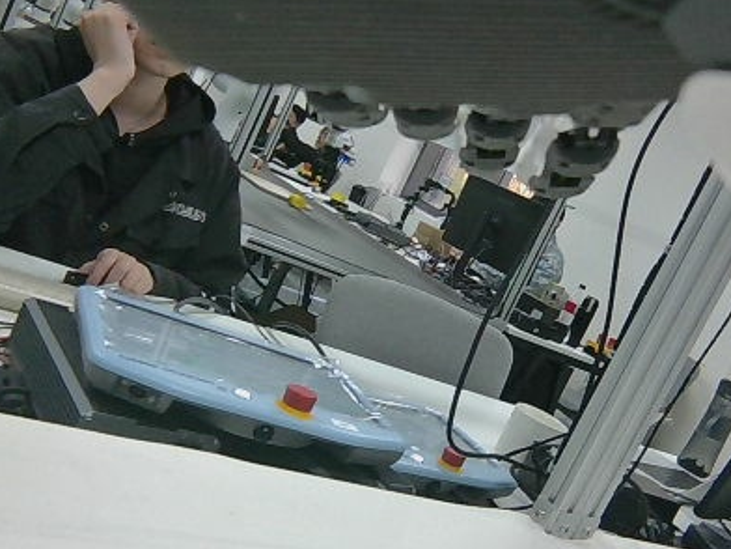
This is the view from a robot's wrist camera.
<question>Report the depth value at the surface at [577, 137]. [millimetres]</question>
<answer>about 196 mm</answer>
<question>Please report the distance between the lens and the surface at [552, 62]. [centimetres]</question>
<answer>about 10 cm</answer>
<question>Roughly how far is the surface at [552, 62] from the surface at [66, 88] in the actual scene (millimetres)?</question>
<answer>about 1159 mm</answer>
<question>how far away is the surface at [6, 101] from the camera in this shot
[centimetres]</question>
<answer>about 118 cm</answer>
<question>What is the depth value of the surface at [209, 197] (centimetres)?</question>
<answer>about 141 cm</answer>
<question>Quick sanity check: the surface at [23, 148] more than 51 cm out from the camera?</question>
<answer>yes</answer>
